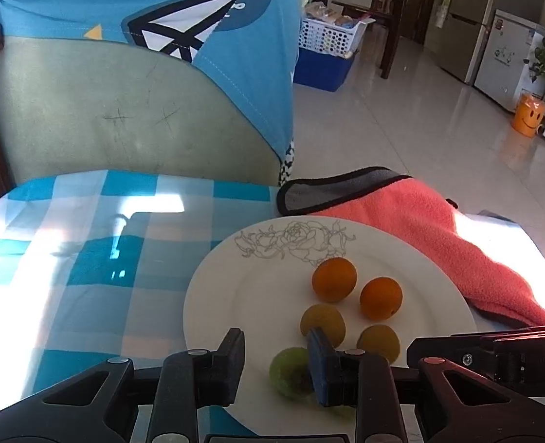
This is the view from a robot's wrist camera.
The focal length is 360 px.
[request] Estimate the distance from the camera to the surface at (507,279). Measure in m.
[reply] 0.25
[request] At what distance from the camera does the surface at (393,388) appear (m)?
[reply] 0.08
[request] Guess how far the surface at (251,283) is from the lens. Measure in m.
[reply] 0.25
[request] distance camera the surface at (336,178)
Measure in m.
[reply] 0.36
